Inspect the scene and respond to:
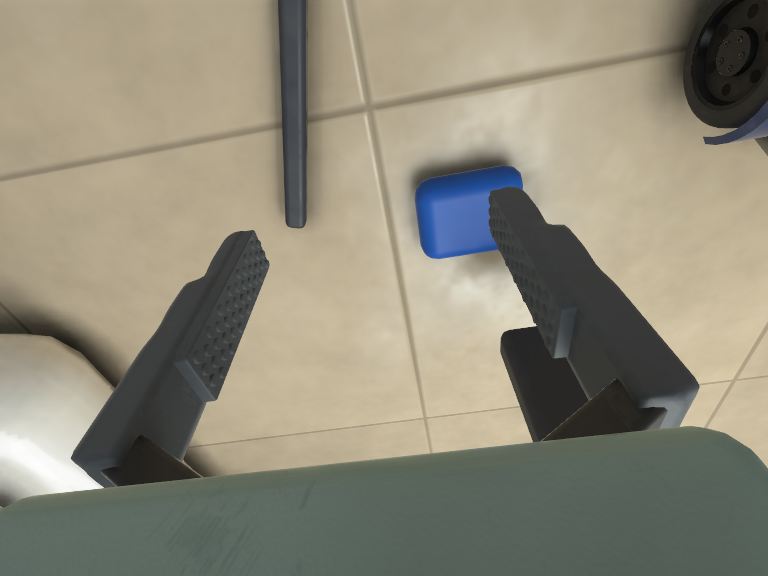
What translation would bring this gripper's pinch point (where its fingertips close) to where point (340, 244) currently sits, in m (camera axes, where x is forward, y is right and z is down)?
(0.393, -0.056, -0.040)

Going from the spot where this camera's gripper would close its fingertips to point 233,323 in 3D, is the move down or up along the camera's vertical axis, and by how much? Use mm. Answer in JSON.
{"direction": "down", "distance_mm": 30}

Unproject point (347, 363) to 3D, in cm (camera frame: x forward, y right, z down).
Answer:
(67.4, -6.5, 13.4)

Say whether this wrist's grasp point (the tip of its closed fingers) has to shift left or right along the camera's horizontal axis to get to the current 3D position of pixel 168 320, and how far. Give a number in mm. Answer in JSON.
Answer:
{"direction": "left", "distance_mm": 51}

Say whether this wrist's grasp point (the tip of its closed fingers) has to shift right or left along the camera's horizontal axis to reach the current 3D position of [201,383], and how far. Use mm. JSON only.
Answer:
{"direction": "left", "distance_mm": 39}

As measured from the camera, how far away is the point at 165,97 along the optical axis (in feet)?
1.343

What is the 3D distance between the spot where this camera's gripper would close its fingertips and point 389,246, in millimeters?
399

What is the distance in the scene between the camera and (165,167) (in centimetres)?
45.5

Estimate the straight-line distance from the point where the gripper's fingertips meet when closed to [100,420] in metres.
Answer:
0.091

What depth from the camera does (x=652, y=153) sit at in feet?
1.511

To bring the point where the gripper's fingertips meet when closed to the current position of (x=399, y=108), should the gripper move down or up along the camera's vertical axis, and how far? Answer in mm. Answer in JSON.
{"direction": "up", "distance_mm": 179}

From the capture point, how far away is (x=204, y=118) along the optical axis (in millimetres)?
423

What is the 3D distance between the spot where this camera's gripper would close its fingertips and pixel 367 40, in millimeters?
339

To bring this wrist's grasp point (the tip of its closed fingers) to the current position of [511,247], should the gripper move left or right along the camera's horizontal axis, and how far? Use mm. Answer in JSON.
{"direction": "right", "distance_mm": 40}

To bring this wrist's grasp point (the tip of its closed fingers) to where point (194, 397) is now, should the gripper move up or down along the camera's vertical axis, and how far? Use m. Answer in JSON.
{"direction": "down", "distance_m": 0.047}

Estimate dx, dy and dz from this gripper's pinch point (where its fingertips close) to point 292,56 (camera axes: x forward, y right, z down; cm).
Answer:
(23.4, -8.5, -20.3)

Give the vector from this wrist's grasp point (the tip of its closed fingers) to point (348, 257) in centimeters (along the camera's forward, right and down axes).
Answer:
(40.6, -4.7, -2.3)

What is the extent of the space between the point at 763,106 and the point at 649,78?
12.9 centimetres

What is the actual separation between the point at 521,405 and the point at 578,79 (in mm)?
365

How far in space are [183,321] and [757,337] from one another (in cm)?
90.6
